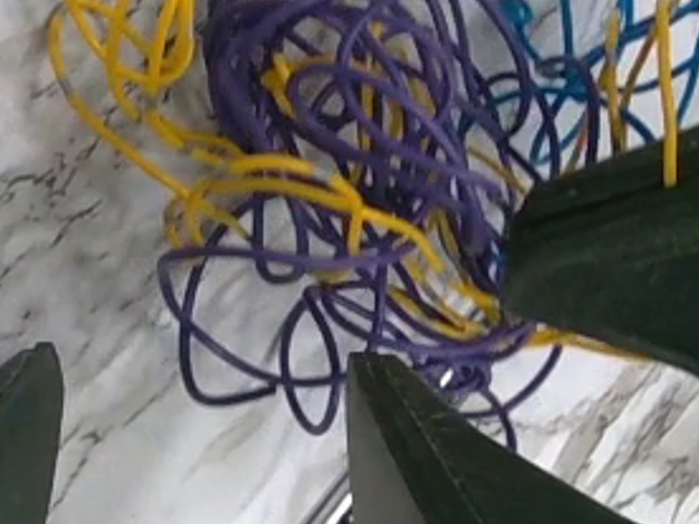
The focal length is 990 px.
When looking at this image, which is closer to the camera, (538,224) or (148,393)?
(538,224)

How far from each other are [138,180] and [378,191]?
1.58 inches

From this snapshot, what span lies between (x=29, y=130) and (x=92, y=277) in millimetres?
27

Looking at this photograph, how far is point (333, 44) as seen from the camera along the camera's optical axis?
171mm

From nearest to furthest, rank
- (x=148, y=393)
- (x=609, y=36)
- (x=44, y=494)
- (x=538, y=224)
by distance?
(x=44, y=494) → (x=538, y=224) → (x=148, y=393) → (x=609, y=36)

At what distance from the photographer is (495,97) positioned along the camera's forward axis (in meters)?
0.21

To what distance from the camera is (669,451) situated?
1.014 ft

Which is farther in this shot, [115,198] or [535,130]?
[535,130]

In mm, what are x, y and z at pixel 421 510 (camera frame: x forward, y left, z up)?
(91, -6, -22)

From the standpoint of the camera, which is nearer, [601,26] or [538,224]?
[538,224]

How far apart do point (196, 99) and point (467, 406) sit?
0.11m

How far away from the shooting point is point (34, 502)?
12.3cm

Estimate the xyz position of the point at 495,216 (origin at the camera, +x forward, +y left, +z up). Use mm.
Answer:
(168, -24, 8)

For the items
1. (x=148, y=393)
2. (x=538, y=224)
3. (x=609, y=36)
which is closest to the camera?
(x=538, y=224)

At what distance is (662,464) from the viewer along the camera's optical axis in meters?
0.31

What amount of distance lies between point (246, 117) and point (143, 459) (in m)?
0.07

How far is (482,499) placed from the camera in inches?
3.48

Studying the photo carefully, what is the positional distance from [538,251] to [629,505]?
7.06 inches

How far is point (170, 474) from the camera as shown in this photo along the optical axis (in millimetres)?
184

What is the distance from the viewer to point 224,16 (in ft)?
0.52

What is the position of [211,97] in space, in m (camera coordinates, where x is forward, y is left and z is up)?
(0.159, 0.023, 0.027)

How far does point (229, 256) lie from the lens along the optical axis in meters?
0.17
